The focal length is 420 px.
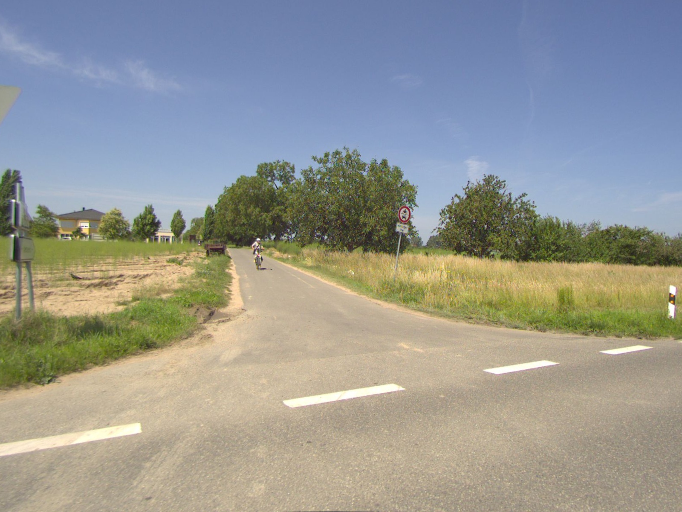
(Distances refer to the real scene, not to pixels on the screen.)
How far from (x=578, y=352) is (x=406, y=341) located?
2.90 m

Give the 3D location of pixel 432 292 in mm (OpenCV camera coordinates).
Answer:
(2776, 1074, 12779)

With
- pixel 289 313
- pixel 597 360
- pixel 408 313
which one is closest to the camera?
pixel 597 360

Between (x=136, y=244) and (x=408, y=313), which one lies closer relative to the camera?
(x=408, y=313)

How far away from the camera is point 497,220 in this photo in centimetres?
3602

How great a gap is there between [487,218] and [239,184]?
39.8 m

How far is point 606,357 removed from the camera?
6.97m

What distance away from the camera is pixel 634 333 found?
384 inches

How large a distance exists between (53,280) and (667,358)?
1516cm

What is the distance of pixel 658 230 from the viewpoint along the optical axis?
47.7 meters

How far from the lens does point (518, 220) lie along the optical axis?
1472 inches

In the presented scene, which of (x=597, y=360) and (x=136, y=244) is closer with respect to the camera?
(x=597, y=360)

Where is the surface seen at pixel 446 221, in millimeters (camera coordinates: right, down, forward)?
(9129, -2864, 36445)

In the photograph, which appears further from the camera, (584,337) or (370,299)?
(370,299)

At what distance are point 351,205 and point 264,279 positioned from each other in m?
13.1

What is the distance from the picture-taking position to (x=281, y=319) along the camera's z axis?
9.42 metres

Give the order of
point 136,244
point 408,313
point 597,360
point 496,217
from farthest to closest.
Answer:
point 496,217 > point 136,244 > point 408,313 > point 597,360

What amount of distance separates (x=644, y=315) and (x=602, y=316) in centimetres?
135

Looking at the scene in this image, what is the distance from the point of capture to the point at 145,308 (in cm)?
882

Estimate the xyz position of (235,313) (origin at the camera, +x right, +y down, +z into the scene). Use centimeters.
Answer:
(-255, 134, 1009)

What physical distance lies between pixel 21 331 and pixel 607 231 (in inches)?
1962

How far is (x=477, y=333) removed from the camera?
8.77 meters

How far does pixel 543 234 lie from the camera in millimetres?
37741
